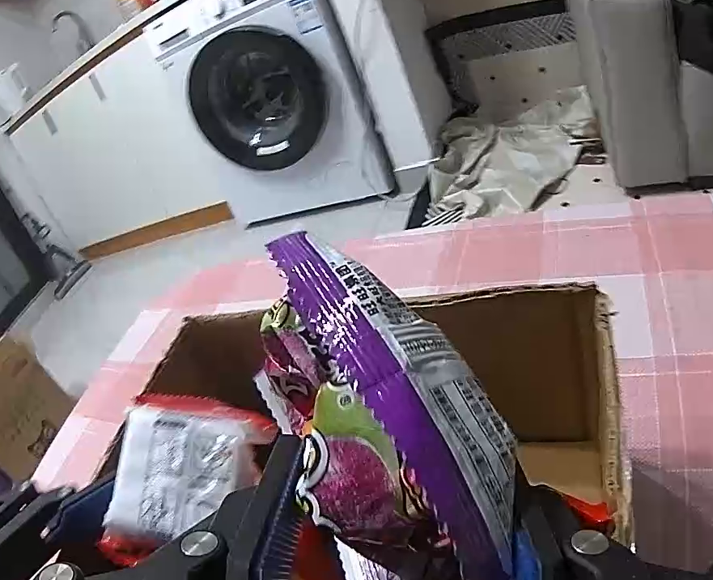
camera depth of the spot at (x=202, y=87): 171.5 centimetres
deeper of the spot at (x=671, y=462) and the cardboard box at (x=608, y=415): the spot at (x=671, y=462)
estimated depth of the spot at (x=244, y=59): 167.9 centimetres
the spot at (x=508, y=104) farther than the spot at (x=313, y=87) by: 46.6 centimetres
the spot at (x=484, y=270) camera depth: 41.3 centimetres
the spot at (x=311, y=314) depth estimate: 10.8 centimetres
